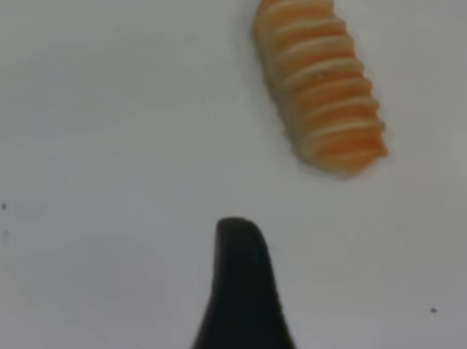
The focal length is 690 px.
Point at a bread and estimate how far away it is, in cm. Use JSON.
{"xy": [319, 78], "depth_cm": 45.7}
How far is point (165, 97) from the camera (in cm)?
50.2
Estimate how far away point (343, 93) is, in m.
0.452
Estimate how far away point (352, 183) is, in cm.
46.5
